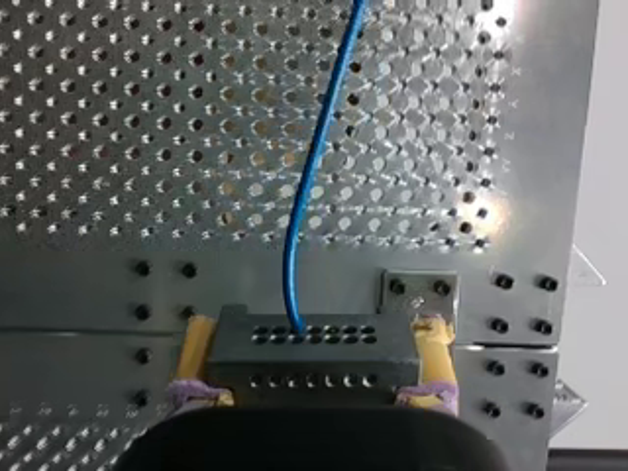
Q1. Order the perforated table at pixel [69, 148] and the surface at [625, 366] by distance to the camera: which is closest?
A1. the perforated table at pixel [69, 148]

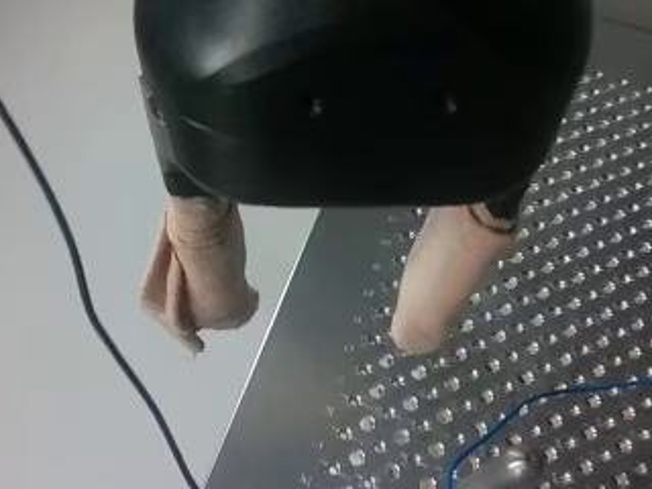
Q2. Order the surface at [129, 143] and the surface at [106, 398] by distance to the camera: which is closest?
A2. the surface at [106, 398]

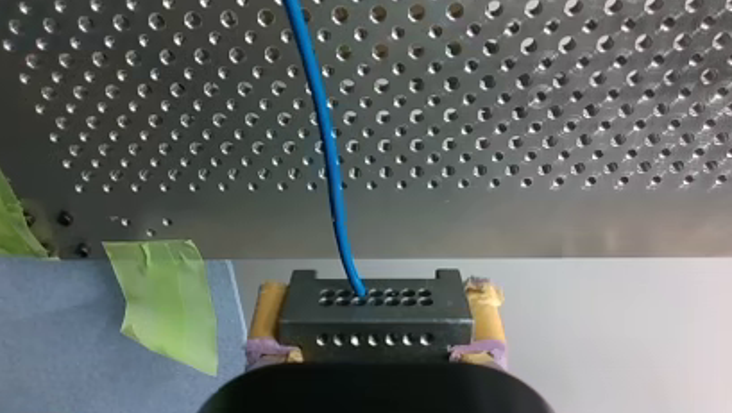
Q3. Order the connector at pixel [374, 328] and the surface at [373, 213] by distance to the camera: which is closest?
A3. the connector at pixel [374, 328]

